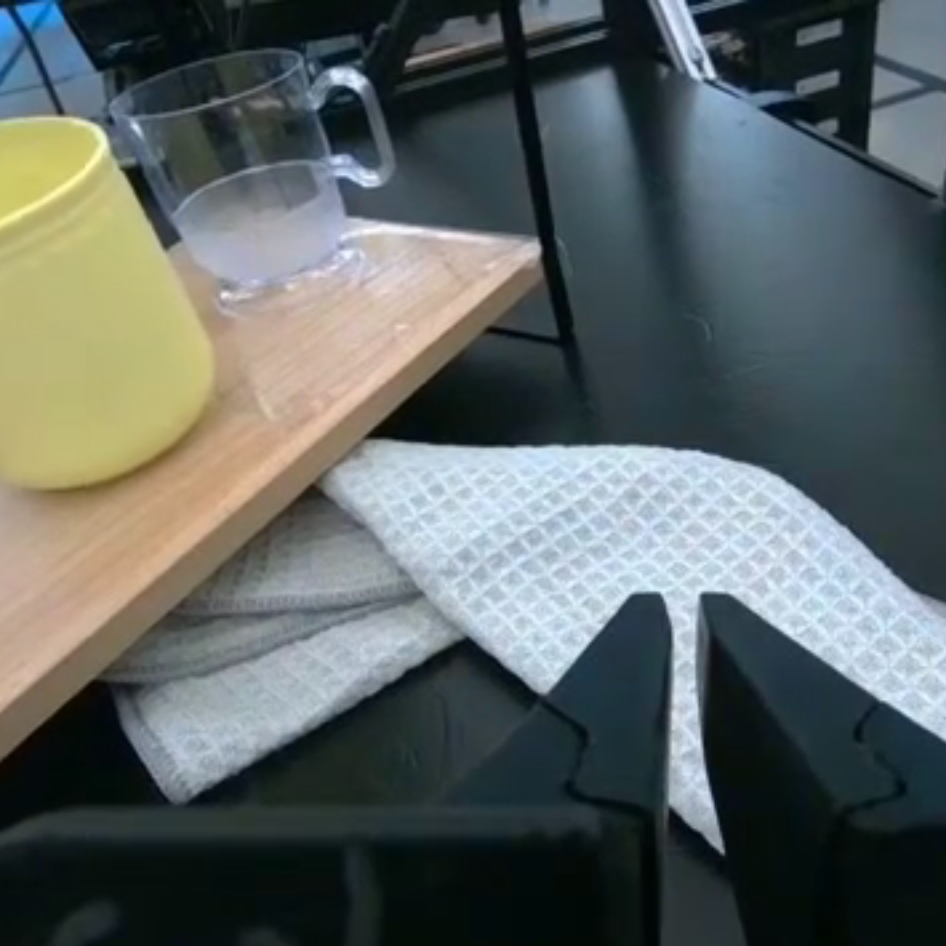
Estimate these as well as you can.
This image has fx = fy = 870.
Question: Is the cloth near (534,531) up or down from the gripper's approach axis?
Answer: For pointing at the cloth near (534,531), the required vertical shift in gripper coordinates is down.

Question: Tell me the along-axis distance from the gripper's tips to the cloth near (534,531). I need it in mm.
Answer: Approx. 148 mm.

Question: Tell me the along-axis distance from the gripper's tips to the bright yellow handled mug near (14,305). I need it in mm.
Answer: Approx. 143 mm.

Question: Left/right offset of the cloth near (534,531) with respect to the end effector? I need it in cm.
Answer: It comes to 3.2 cm to the left.

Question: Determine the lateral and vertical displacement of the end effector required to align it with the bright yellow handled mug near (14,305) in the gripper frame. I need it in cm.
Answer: Shift 17.4 cm to the left and 2.2 cm up.

